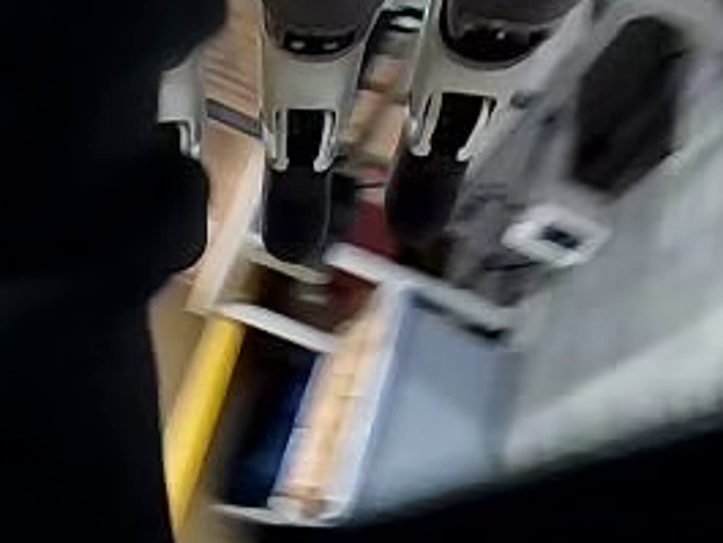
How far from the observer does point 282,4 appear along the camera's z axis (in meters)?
0.124

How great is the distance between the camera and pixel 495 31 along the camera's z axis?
0.120m

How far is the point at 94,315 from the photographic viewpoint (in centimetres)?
5.5

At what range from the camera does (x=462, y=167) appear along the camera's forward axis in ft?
0.541

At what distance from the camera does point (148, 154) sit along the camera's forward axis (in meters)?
0.057

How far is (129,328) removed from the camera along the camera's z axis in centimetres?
5.9

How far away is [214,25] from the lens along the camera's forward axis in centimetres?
6.2

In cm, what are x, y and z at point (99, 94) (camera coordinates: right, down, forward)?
(-1.7, -1.1, 5.2)

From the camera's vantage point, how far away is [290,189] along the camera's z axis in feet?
0.544

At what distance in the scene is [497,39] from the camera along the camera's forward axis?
124 millimetres
